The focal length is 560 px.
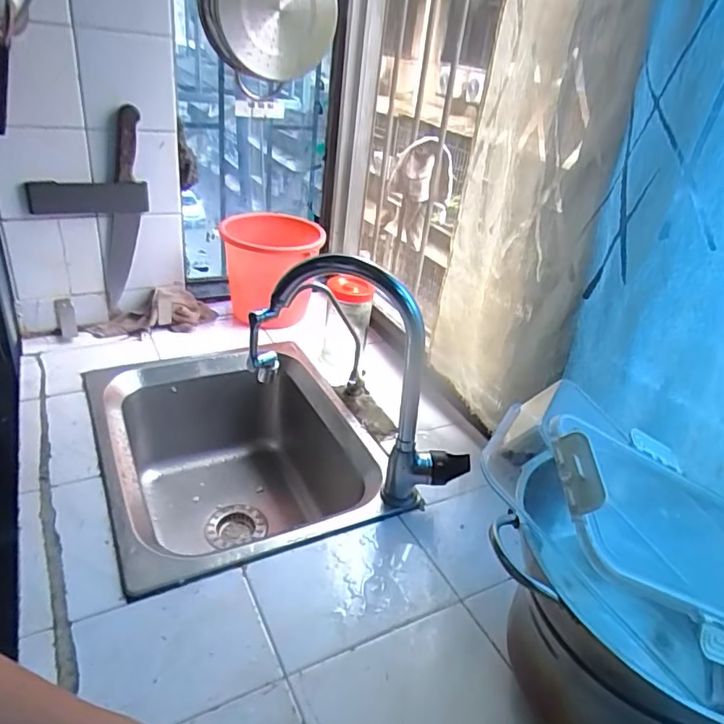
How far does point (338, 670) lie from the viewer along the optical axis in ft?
1.925

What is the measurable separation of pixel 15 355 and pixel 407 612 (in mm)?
840

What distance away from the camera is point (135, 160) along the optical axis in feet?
3.243

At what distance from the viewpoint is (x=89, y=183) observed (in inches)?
38.32

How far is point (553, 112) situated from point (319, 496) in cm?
74.2

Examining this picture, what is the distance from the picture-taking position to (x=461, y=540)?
752 millimetres

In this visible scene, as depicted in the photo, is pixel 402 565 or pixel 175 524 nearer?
pixel 402 565

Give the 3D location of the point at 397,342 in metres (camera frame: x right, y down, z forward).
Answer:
(0.072, -0.039, 1.150)

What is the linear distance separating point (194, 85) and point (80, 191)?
2.189 feet

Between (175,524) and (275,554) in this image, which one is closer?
(275,554)

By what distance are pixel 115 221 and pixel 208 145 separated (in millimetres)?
388

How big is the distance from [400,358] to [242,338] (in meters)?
0.328

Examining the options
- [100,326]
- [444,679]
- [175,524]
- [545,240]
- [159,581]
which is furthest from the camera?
[100,326]

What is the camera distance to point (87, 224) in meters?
1.012

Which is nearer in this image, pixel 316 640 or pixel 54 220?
pixel 316 640

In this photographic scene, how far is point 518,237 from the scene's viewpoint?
0.756 m

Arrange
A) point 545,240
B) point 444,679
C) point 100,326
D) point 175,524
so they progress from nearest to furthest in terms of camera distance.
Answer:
point 444,679 < point 545,240 < point 175,524 < point 100,326

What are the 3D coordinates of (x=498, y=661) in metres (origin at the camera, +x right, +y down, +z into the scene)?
(0.149, 0.326, 0.614)

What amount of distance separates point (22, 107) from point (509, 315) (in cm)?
83.1

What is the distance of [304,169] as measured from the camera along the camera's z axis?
4.369 feet

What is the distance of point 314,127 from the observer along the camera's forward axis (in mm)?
1252

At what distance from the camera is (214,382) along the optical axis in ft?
3.466

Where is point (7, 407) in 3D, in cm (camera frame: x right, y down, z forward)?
(-68.1, 8.7, 108.2)
